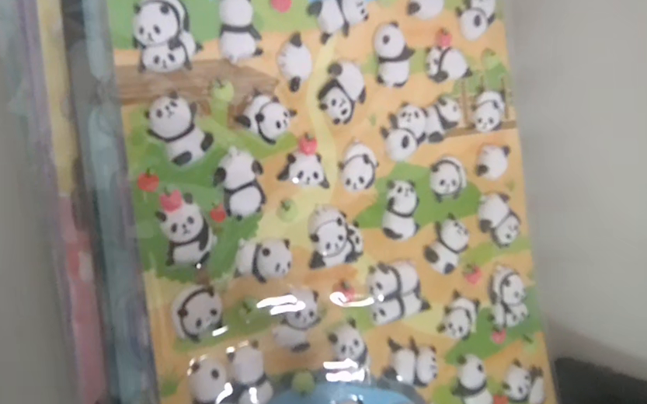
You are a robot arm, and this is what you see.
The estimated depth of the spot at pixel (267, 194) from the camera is 3.9 inches.
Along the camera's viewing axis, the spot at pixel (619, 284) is 5.1 inches out.
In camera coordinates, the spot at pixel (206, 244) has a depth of 3.7 inches.
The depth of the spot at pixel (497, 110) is 4.9 inches.
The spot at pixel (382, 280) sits 4.4 inches from the camera.
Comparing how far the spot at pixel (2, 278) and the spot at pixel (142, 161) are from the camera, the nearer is the spot at pixel (142, 161).
